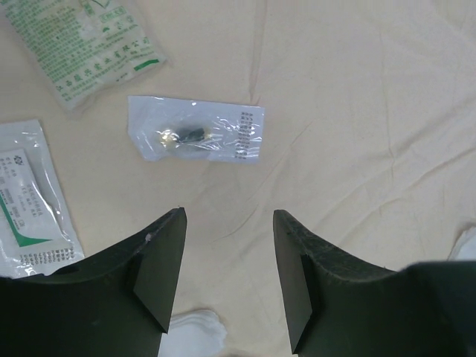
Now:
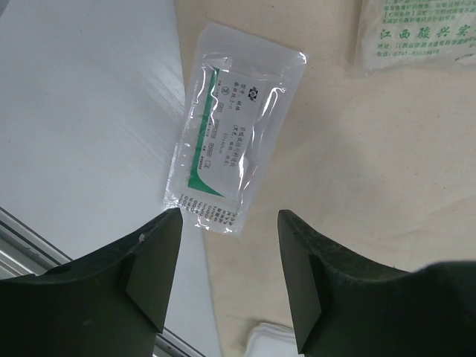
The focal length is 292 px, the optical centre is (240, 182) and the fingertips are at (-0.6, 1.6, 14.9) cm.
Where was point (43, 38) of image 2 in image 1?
out of view
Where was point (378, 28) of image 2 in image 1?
[54, 87]
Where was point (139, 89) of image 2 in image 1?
out of view
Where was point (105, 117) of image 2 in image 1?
out of view
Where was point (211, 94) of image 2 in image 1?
out of view
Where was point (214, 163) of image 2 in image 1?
[26, 219]
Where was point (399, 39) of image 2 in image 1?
[68, 87]
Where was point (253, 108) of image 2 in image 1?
[26, 169]
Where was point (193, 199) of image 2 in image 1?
[31, 254]
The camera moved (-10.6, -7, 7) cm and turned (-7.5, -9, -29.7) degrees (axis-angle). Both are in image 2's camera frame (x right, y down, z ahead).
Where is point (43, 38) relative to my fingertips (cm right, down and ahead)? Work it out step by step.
Match in image 1: out of view, so can't triangulate
Depth: about 16.7 cm
Right of the camera: about -11.4 cm
Down from the camera: about -8.4 cm
From the fingertips = (right, down, depth) - fingertips = (-11.4, -8.4, 16.7) - (-0.6, 1.6, 14.9) = (-10.8, -10.0, 1.8) cm
Would the fingertips close on that exact spot? no
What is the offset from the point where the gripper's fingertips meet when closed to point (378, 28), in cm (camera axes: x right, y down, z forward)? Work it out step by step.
Match in image 1: (54, 87)
Lens distortion: small
Corrected for the turn = (54, 87) rotated by (7.5, 9, 29.7) degrees = (180, -18)
Disparity in x = 180 - 378 = -198 px
Pixels from centre = 180 - 240 = -60 px
Depth = (focal length * move right - pixels from centre * move ahead) / disparity = (292 * (-10.6) - (-60) * 7) / (-198) = (-3095.2 - (-420)) / (-198) = -2675.2 / (-198) = 13.5 cm
Right of the camera = (x - centre x) * depth / focal length = (378 - 240) * 13.5 / 292 = 6.4 cm
Down from the camera = (y - centre y) * depth / focal length = (28 - 182) * 13.5 / 292 = -7.1 cm
From the fingertips = (right, down, depth) - fingertips = (6.4, -7.1, 13.5) - (-0.6, 1.6, 14.9) = (7.0, -8.7, -1.4) cm
Would the fingertips close on that exact spot? no
